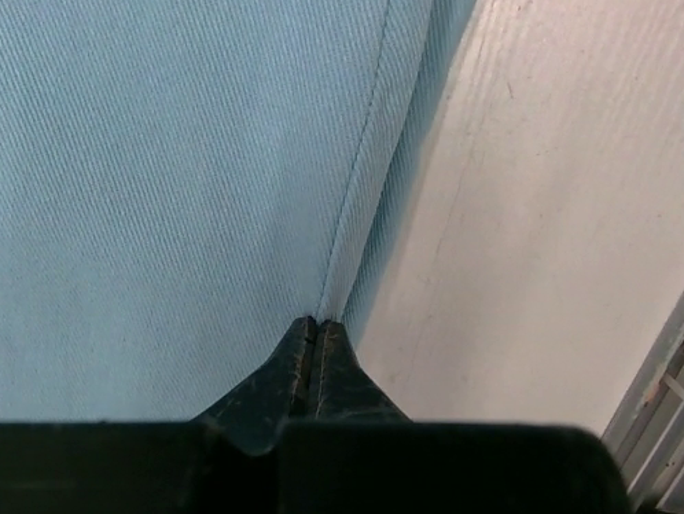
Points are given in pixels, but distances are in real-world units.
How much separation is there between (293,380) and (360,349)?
4.07 inches

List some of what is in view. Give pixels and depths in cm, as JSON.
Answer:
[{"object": "blue cloth", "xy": [118, 146], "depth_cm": 15.8}]

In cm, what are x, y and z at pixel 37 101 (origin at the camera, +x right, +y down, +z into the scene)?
(-8.6, -4.4, 15.2)

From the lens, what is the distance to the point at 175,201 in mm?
164

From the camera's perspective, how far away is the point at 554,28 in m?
0.16

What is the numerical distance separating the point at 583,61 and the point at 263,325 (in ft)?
0.43

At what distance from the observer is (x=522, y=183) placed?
0.18 meters

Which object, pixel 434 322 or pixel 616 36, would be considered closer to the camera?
pixel 616 36

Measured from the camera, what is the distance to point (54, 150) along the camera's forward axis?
0.16 m

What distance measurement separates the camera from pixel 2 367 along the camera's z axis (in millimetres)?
184

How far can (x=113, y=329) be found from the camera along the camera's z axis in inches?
7.08

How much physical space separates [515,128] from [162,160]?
0.11 m

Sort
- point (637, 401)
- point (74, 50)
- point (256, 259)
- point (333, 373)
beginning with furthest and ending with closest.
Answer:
point (637, 401) → point (256, 259) → point (74, 50) → point (333, 373)

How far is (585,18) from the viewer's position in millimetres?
158

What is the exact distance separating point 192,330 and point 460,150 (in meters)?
0.11

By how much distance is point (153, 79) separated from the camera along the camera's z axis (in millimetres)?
151

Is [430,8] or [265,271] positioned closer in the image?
[430,8]

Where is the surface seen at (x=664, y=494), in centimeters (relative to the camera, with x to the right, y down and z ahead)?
(14.5, 10.6, 23.6)
